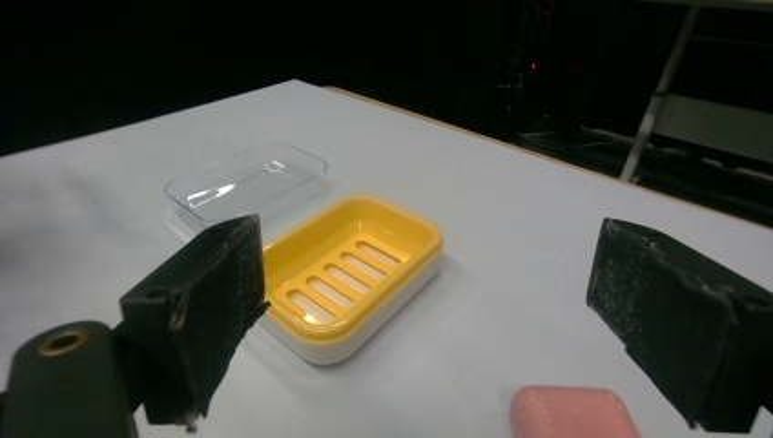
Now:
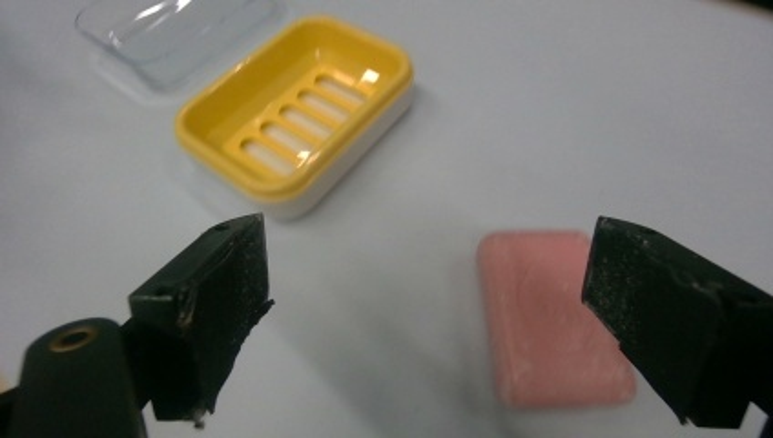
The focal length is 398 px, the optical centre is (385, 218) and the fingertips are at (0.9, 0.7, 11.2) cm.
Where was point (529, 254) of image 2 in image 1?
[564, 408]
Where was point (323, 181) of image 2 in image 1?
[362, 331]
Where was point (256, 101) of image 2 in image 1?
[304, 258]
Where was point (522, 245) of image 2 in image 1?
[556, 399]
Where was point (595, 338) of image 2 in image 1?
out of view
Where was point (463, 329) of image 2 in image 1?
out of view
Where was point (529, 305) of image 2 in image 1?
out of view
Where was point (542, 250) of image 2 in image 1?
[576, 405]
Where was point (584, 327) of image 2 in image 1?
out of view
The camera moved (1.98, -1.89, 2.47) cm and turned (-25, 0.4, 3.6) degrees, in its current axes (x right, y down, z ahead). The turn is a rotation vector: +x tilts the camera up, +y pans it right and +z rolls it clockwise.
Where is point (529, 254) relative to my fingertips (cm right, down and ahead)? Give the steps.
Match in image 1: (564, 408)
Lens distortion: small
Corrected for the turn = (564, 408) rotated by (25, -0.4, -3.6) degrees = (550, 211)
Parallax in y = 211 - 254 = -43 px
Pixels from centre = 211 - 218 = -7 px
Depth = (focal length × move down - pixels from centre × move ahead) / parallax = (398 × (-1.89) - (-7) × 2.47) / (-43) = (-752.22 - (-17.29)) / (-43) = -734.93 / (-43) = 17.1 cm
Right of the camera = (x - centre x) × depth / focal length = (529 - 385) × 17.1 / 398 = 6.2 cm
Down from the camera = (y - centre y) × depth / focal length = (254 - 218) × 17.1 / 398 = 1.5 cm
Offset = (right, down, depth) - fingertips = (6.2, 1.5, 17.1) - (0.9, 0.7, 11.2) = (5.3, 0.8, 5.9) cm
Between the fingers? no
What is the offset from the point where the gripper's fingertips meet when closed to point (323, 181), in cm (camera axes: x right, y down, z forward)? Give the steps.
Match in image 1: (362, 331)
Lens distortion: small
Corrected for the turn = (362, 331) rotated by (25, -0.4, -3.6) degrees = (361, 155)
Parallax in x = 361 - 323 = 38 px
Pixels from centre = 361 - 385 = -24 px
Depth = (focal length × move right - pixels from centre × move ahead) / parallax = (398 × 1.98 - (-24) × 2.47) / 38 = (788.04 - (-59.28)) / 38 = 847.32 / 38 = 22.3 cm
Right of the camera = (x - centre x) × depth / focal length = (323 - 385) × 22.3 / 398 = -3.5 cm
Down from the camera = (y - centre y) × depth / focal length = (181 - 218) × 22.3 / 398 = -2.1 cm
Offset = (right, down, depth) - fingertips = (-3.5, -2.1, 22.3) - (0.9, 0.7, 11.2) = (-4.4, -2.8, 11.1) cm
Between the fingers? no
